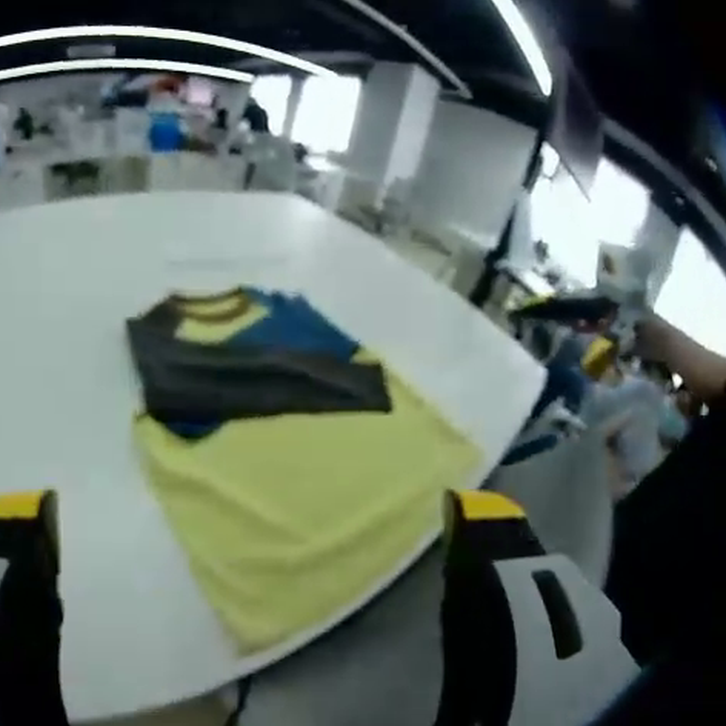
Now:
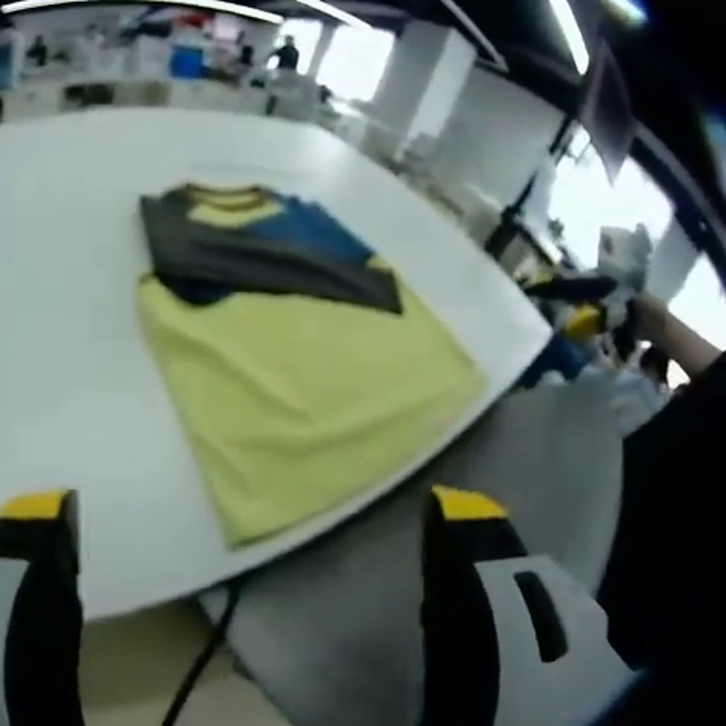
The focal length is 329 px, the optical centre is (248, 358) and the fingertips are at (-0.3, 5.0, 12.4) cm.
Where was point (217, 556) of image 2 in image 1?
[227, 662]
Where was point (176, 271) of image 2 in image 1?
[168, 405]
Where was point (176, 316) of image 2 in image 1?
[171, 455]
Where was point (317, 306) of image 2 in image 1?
[307, 420]
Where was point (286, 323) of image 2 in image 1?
[277, 445]
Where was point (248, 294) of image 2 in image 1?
[240, 421]
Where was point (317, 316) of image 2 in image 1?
[307, 430]
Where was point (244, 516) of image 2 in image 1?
[247, 628]
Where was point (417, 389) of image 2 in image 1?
[409, 485]
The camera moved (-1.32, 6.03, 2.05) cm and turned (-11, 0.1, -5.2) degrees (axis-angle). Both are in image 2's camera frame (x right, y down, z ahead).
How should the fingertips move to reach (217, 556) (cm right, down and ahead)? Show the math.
Same point in image 1: (227, 662)
Lens distortion: too large to triangulate
Depth ≈ 17.6 cm
Right of the camera ≈ -1.9 cm
Down from the camera ≈ 12.2 cm
From the fingertips = (right, down, depth) - fingertips = (-1.9, 12.2, 17.6) - (-0.3, 5.0, 12.4) = (-1.6, 7.2, 5.2) cm
Between the fingers? no
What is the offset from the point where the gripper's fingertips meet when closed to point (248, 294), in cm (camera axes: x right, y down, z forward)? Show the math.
Same point in image 1: (240, 421)
Lens distortion: small
Without the rotation = (240, 421) rotated by (11, -0.1, 5.2) degrees = (237, 356)
Shift in y = 356 - 294 = 62 px
Pixels from centre = 356 - 358 = -2 px
Depth = (focal length × move down - pixels from centre × move ahead) / shift = (329 × 6.03 - (-2) × 2.05) / 62 = (1983.87 - (-4.1)) / 62 = 1987.97 / 62 = 32.1 cm
Right of the camera = (x - centre x) × depth / focal length = (248 - 248) × 32.1 / 329 = 0.0 cm
Down from the camera = (y - centre y) × depth / focal length = (294 - 358) × 32.1 / 329 = -6.2 cm
From the fingertips = (right, down, depth) - fingertips = (0.0, -6.2, 32.1) - (-0.3, 5.0, 12.4) = (0.3, -11.2, 19.7) cm
Between the fingers? no
